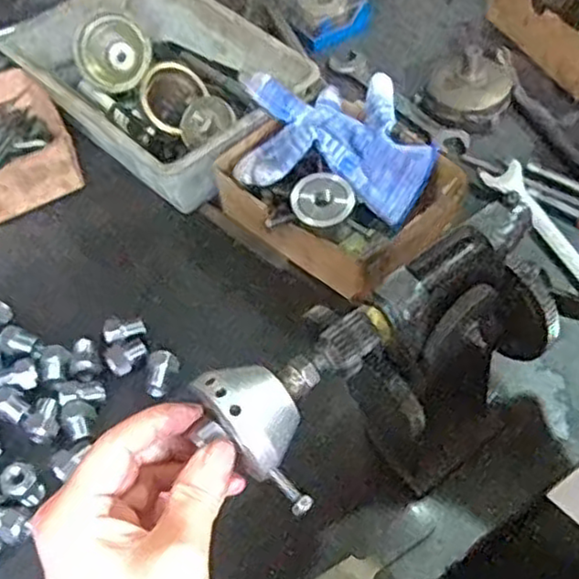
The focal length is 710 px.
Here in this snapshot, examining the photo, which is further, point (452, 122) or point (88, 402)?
point (452, 122)

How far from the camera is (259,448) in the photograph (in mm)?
292

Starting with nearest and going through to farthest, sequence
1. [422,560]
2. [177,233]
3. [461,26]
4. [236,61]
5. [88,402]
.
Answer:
1. [422,560]
2. [88,402]
3. [177,233]
4. [236,61]
5. [461,26]

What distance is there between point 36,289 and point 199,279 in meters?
0.136

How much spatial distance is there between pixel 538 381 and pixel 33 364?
0.367 metres

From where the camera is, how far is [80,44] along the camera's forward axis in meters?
0.707

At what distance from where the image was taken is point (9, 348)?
53.2cm

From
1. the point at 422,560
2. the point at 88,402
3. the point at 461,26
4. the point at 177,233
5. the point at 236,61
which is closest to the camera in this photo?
the point at 422,560

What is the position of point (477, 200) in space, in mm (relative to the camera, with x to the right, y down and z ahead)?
(162, -74, 622)

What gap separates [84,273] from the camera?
59.8 centimetres

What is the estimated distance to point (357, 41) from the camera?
29.43 inches

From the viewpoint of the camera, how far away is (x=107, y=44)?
0.729 m

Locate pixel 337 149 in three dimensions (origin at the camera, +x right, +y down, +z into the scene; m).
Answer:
(0.037, -0.104, 0.558)

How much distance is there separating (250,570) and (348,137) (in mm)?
344

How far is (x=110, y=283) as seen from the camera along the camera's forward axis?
23.13 inches

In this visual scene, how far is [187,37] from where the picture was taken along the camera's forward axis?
74.6cm

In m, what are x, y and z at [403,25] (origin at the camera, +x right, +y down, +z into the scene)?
(0.120, -0.270, 0.781)

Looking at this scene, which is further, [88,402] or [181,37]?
[181,37]

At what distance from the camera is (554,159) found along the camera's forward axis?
25.32 inches

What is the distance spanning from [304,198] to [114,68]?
0.299m

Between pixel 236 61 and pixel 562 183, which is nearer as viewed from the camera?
pixel 562 183

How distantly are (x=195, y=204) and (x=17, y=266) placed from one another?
157mm

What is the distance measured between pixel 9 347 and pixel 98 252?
11.5 centimetres
